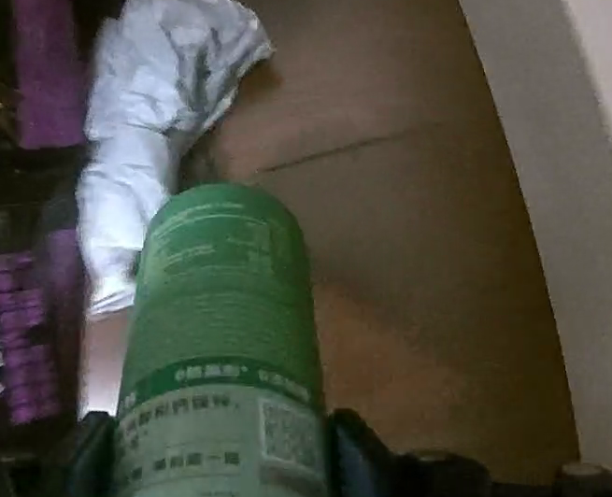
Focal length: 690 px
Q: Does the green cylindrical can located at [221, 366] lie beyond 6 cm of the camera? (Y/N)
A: Y
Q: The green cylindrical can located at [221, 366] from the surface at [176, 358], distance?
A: 0.9 cm
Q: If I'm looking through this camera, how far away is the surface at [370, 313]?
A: 26.4 cm
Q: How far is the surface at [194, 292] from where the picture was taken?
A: 13.8 cm
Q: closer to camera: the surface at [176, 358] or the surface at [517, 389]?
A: the surface at [176, 358]
